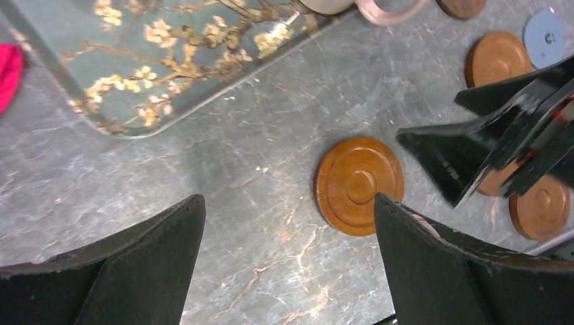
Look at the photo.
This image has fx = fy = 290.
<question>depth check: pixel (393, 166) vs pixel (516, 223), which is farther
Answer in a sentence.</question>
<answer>The farther one is pixel (516, 223).</answer>
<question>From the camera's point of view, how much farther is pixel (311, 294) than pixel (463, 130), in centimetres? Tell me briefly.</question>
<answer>Around 12.6 centimetres deeper.</answer>
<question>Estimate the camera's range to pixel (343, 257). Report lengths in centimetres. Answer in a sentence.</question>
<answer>Pixel (343, 257) sits about 32.9 centimetres away.</answer>
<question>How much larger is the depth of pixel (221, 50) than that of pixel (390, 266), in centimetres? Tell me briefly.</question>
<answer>15.9 centimetres behind.</answer>
